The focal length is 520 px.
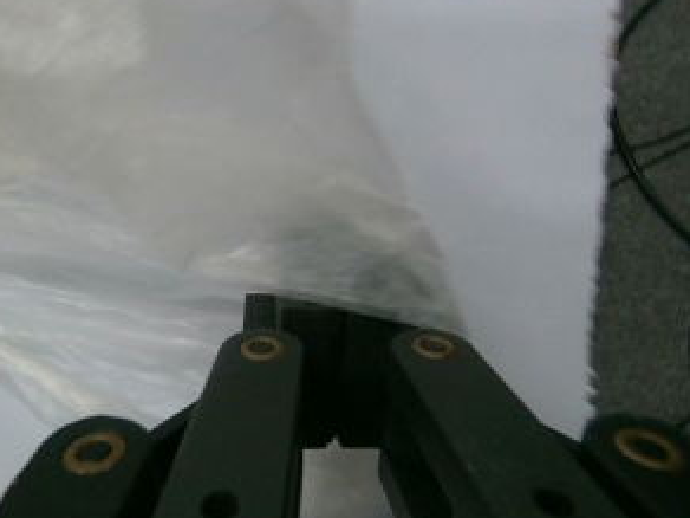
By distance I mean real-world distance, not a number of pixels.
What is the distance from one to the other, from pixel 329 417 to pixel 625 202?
1.00 meters

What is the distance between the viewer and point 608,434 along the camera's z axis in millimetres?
62

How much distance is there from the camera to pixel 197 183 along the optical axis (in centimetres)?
14.6

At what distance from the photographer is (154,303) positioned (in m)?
0.14

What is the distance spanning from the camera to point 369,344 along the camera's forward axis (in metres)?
0.08

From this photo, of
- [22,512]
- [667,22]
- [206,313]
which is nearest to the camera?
[22,512]

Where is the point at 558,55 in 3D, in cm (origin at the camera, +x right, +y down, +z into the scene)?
(6.1, -5.9, 15.5)

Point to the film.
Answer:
[81, 204]

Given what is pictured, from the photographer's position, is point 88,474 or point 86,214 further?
point 86,214

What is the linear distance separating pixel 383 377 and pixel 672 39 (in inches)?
44.22

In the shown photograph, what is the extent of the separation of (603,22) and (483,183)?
56mm

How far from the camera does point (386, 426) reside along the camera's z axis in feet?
0.25

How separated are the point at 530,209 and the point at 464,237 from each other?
0.02m

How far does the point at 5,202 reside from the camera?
15.0cm

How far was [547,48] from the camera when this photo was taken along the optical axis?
0.15 m

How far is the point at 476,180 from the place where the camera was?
15.9cm

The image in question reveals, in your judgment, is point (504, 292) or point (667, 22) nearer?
point (504, 292)

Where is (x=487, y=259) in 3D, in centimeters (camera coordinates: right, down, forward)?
(4.1, 0.0, 15.7)
